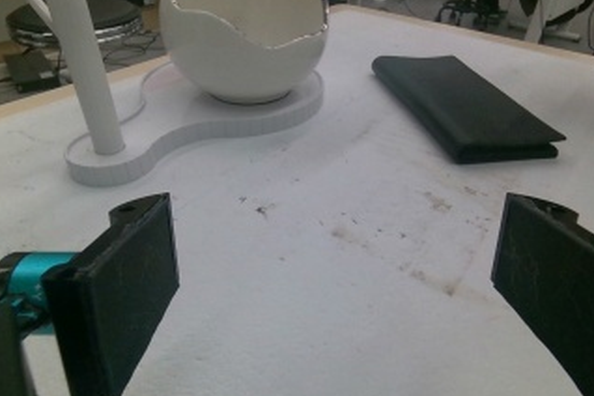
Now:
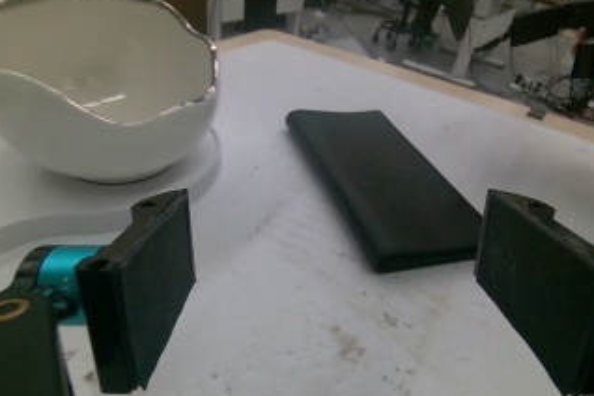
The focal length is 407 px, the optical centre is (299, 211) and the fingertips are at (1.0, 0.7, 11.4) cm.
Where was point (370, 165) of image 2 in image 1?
[448, 91]
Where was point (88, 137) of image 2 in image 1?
[240, 59]
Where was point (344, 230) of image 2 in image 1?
[428, 137]
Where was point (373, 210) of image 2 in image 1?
[453, 119]
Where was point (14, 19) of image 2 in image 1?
out of view
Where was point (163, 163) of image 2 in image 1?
[286, 87]
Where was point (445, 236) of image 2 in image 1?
[516, 136]
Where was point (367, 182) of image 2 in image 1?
[445, 101]
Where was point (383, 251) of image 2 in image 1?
[463, 143]
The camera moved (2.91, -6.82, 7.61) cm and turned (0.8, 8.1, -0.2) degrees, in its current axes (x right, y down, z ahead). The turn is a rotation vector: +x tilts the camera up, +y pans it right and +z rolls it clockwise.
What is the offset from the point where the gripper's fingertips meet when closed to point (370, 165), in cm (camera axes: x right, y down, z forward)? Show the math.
In image 1: (448, 91)
Lens distortion: small
Without the rotation = (448, 91) rotated by (-0.8, -8.1, 0.2) degrees = (386, 102)
Shift in y = 102 − 165 = -63 px
Pixels from centre = 102 − 211 = -109 px
Depth = (focal length × move down − pixels from centre × move ahead) ÷ shift = (407 × (-6.82) − (-109) × 7.61) ÷ (-63) = (-2775.74 − (-829.49)) ÷ (-63) = -1946.25 ÷ (-63) = 30.9 cm
Right of the camera = (x − centre x) × depth ÷ focal length = (370 − 299) × 30.9 ÷ 407 = 5.4 cm
Down from the camera = (y − centre y) × depth ÷ focal length = (165 − 211) × 30.9 ÷ 407 = -3.5 cm
From the fingertips = (right, down, depth) − fingertips = (5.4, -3.5, 30.9) − (1.0, 0.7, 11.4) = (4.4, -4.2, 19.5) cm
Between the fingers? no
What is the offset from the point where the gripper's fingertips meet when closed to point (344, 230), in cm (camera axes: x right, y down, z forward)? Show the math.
In image 1: (428, 137)
Lens distortion: small
Without the rotation = (428, 137) rotated by (-0.8, -8.1, 0.2) degrees = (367, 146)
Shift in y = 146 − 230 = -84 px
Pixels from centre = 146 − 211 = -65 px
Depth = (focal length × move down − pixels from centre × move ahead) ÷ shift = (407 × (-6.82) − (-65) × 7.61) ÷ (-84) = (-2775.74 − (-494.65)) ÷ (-84) = -2281.09 ÷ (-84) = 27.2 cm
Right of the camera = (x − centre x) × depth ÷ focal length = (344 − 299) × 27.2 ÷ 407 = 3.0 cm
Down from the camera = (y − centre y) × depth ÷ focal length = (230 − 211) × 27.2 ÷ 407 = 1.3 cm
From the fingertips = (right, down, depth) − fingertips = (3.0, 1.3, 27.2) − (1.0, 0.7, 11.4) = (2.0, 0.6, 15.8) cm
Between the fingers? no
